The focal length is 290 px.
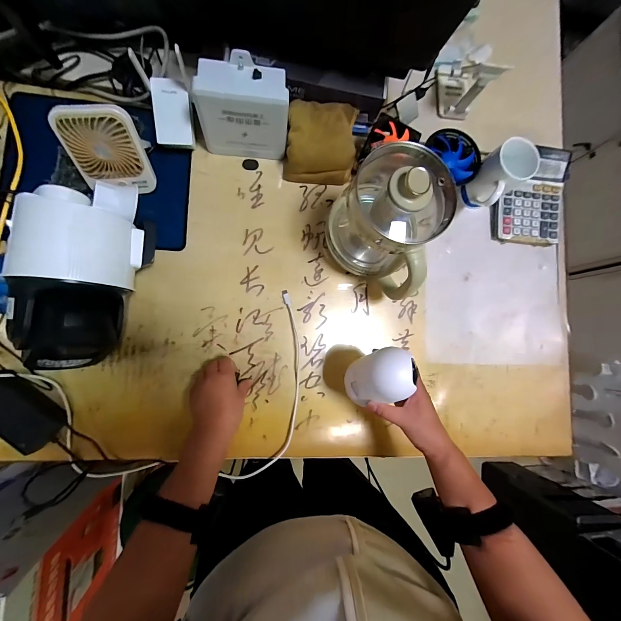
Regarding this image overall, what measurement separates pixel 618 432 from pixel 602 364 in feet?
0.790

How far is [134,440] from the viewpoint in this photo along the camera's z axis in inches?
17.83

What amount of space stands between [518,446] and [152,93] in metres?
0.865

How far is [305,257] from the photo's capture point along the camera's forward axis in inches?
20.54

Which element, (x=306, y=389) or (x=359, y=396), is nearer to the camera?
(x=359, y=396)

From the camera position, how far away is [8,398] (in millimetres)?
407

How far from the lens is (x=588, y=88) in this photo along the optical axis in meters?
1.188

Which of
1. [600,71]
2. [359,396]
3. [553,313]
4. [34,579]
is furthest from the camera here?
[600,71]

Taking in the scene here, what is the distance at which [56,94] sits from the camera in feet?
1.570

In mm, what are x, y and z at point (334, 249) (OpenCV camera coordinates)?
(42, -104, 493)

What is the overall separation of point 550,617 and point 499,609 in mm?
45

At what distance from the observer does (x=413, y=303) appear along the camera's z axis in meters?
0.540

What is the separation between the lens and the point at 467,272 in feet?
1.834

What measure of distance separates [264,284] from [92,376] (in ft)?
1.000

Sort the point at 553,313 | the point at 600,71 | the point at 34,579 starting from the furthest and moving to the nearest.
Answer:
1. the point at 600,71
2. the point at 553,313
3. the point at 34,579

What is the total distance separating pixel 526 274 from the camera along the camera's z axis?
0.573 metres

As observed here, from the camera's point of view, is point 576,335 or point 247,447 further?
point 576,335

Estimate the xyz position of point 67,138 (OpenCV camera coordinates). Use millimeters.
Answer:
(-331, -235, 391)

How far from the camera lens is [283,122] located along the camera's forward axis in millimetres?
441

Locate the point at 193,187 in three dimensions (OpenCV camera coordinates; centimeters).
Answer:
(-20.3, -21.3, 49.8)

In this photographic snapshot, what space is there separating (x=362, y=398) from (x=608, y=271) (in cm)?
132.2

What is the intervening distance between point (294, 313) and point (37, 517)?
61.2 cm

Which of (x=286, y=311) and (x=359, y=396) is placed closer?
(x=359, y=396)
